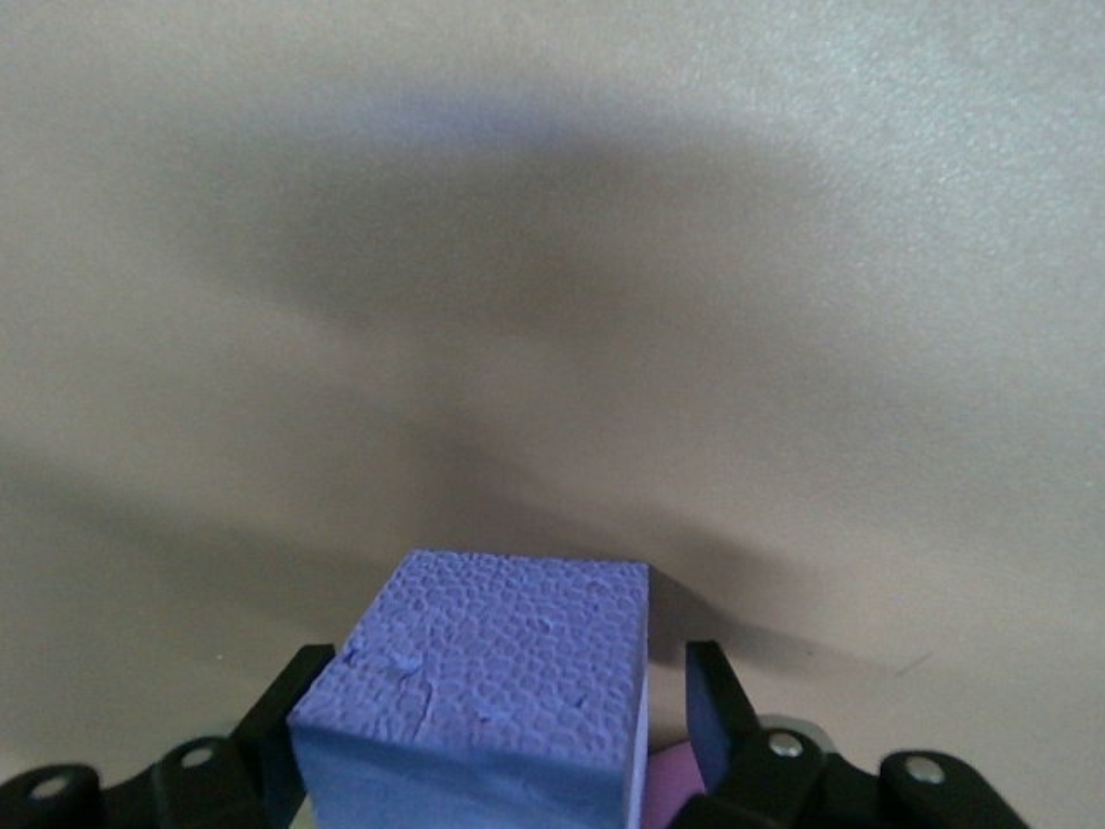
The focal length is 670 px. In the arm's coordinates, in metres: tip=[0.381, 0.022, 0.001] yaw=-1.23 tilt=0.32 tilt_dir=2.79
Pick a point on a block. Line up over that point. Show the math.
Block: at (480, 700)
Spot straight below the gripper: (519, 643)
Offset right in the picture ≈ 0.006 m (as if seen from straight overhead; perspective puts the point's pixel left of the landing spot)
Offset up in the picture ≈ 0.026 m (as if seen from straight overhead; perspective puts the point's pixel below the landing spot)
Picture right, in the arm's axes = (cos(yaw), sin(yaw)) = (cos(-1.23), sin(-1.23)) = (0.334, -0.942)
Picture up, in the arm's axes = (-sin(yaw), cos(yaw)) = (0.942, 0.334)
Move = offset right × picture right + offset up × picture up = 0.006 × (0.334, -0.942) + 0.026 × (0.942, 0.334) = (0.026, 0.003) m
New position = tip + move = (0.381, 0.022) + (0.026, 0.003) = (0.407, 0.025) m
Length of the move = √(0.026² + 0.003²) = 0.026 m
Lined up before moving (within 0.02 m)? 0.026 ≥ 0.02, so no
